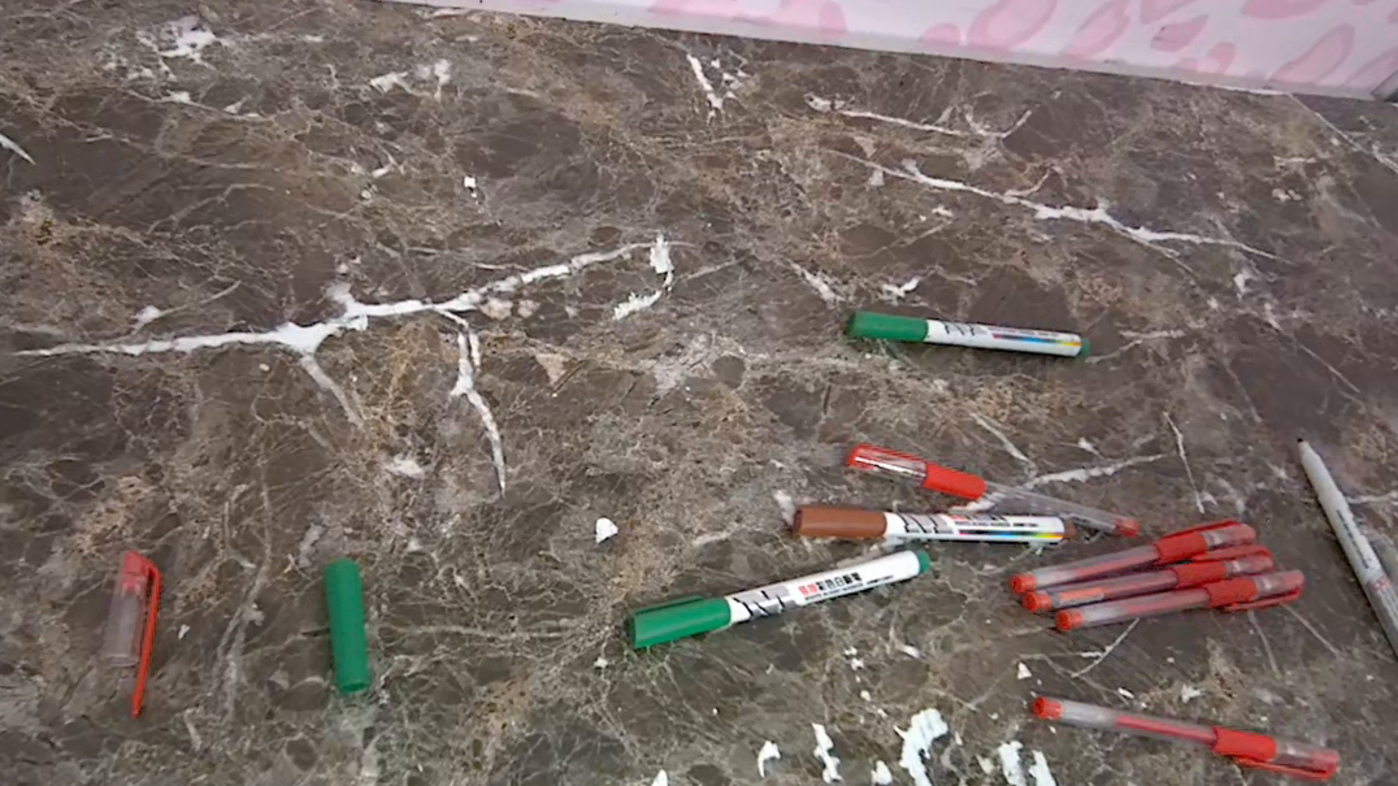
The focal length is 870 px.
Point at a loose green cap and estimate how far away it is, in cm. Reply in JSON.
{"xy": [348, 624], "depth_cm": 29.8}
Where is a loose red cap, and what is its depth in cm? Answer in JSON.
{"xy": [137, 616], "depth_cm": 28.9}
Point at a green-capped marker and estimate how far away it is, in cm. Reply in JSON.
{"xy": [778, 596], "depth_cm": 35.0}
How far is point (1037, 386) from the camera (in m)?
0.45
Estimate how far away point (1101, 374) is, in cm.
46.8
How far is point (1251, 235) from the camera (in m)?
0.56
